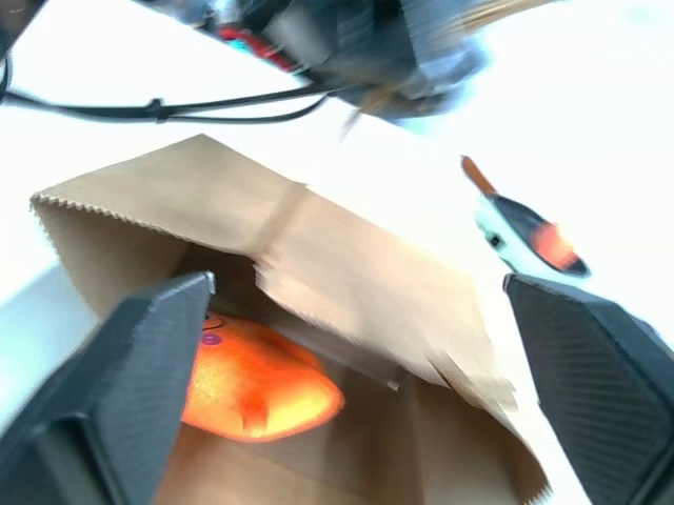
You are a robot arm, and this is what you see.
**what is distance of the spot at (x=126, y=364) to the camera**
Roughly 0.061 meters

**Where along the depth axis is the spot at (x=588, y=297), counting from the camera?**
Roughly 0.076 meters

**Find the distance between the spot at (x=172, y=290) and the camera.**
Roughly 0.079 meters

